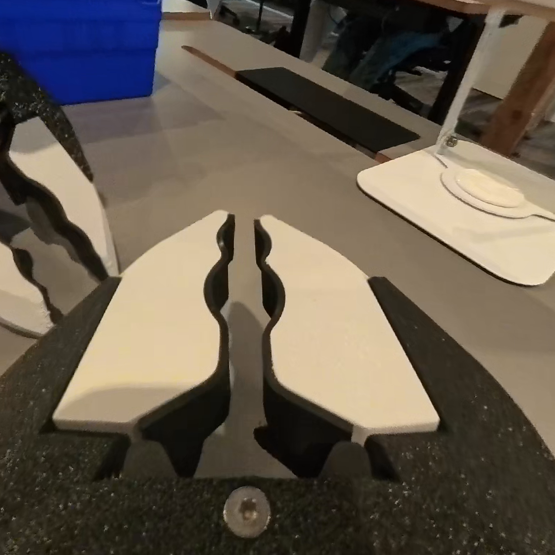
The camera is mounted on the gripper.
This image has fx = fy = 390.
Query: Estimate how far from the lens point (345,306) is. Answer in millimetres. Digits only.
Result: 88
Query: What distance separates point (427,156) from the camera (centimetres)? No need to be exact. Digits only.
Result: 42
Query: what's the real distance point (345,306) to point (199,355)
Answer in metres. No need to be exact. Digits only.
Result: 0.03
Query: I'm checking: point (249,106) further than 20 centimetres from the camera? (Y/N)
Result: Y
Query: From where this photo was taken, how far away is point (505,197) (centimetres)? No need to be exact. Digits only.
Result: 37
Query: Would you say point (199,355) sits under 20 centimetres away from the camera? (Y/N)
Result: Y
